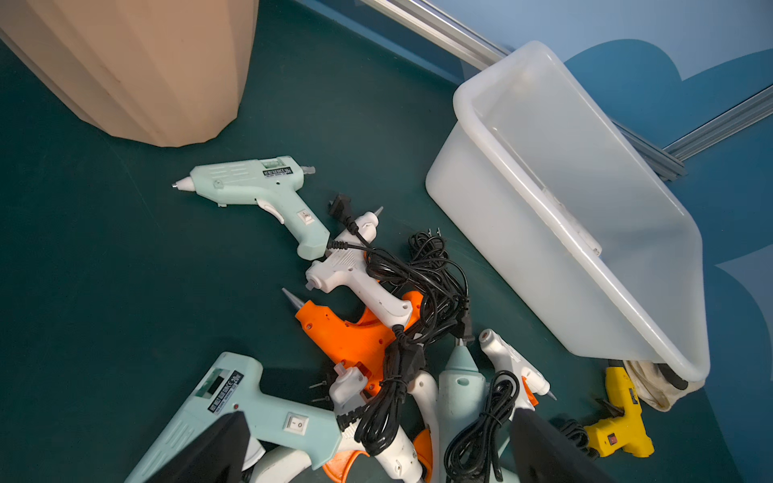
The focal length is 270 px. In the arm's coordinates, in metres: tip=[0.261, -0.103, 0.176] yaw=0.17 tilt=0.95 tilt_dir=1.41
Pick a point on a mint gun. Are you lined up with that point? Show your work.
Mint gun: pixel (251, 183)
Spot straight below the gripper: (301, 398)
Offset right in the picture ~ -0.069 m
Offset up in the picture ~ 0.166 m
Picture right, in the arm's axes = (cos(yaw), sin(yaw)) = (cos(0.17), sin(0.17)) = (0.986, 0.169)
Picture up, in the arm's axes = (-sin(yaw), cos(yaw)) = (-0.169, 0.986)
Move = offset right * picture right + offset up * picture up = -0.069 * (0.986, 0.169) + 0.166 * (-0.169, 0.986) = (-0.096, 0.152) m
New position = tip + move = (0.261, -0.103) + (-0.096, 0.152) = (0.165, 0.049) m
Length of the move = sqrt((-0.096)**2 + 0.152**2) = 0.180 m
Lined up (within 0.02 m)? 0.180 >= 0.02, so no
